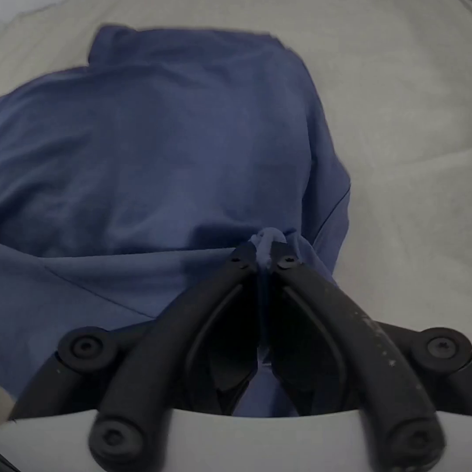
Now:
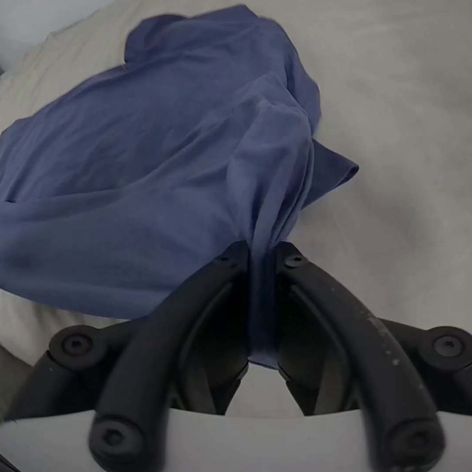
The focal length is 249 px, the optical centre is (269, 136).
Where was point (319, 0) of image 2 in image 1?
[339, 58]
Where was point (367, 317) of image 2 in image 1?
on the gripper
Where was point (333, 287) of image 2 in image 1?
on the gripper
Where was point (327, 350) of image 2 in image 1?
on the gripper
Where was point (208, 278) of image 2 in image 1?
on the gripper
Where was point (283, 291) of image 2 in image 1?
on the gripper
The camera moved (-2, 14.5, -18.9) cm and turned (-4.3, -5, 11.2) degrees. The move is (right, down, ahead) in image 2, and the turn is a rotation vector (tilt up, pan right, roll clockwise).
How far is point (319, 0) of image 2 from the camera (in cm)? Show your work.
Match in image 1: (339, 58)
Lens distortion: too large to triangulate
Depth: about 42.2 cm
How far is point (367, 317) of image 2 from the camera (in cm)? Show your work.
Match in image 1: it moves with the camera, so can't triangulate
Depth: about 5.5 cm
